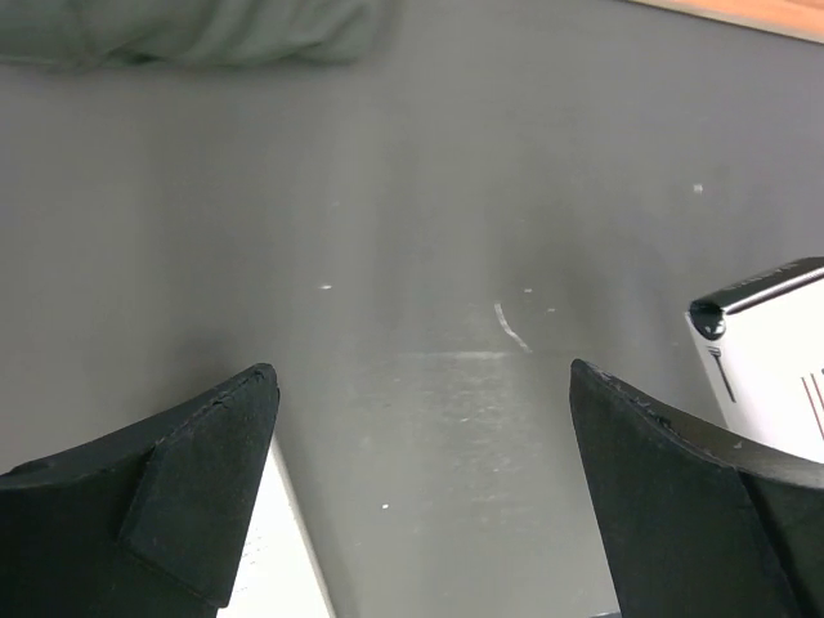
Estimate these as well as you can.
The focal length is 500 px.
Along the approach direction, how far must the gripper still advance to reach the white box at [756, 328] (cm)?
5.0 cm.
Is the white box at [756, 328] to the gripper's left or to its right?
Right.
